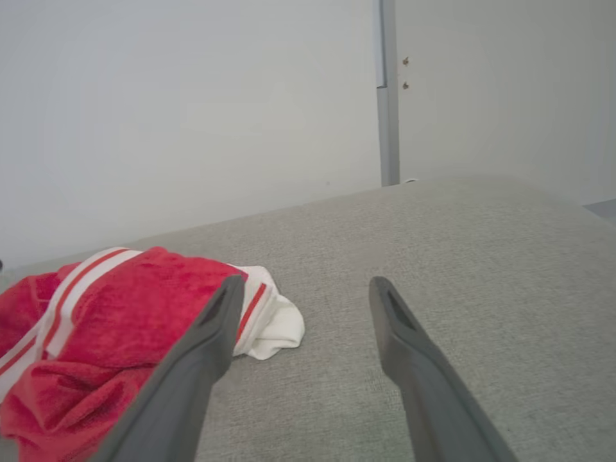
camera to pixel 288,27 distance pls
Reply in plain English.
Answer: Roughly 440 mm.
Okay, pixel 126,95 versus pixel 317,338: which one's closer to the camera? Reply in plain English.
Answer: Pixel 317,338, it seems.
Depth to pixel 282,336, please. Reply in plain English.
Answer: The camera is 196 mm from pixel 282,336.
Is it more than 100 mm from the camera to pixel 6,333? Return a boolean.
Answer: True
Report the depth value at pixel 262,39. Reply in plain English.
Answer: Approximately 439 mm.
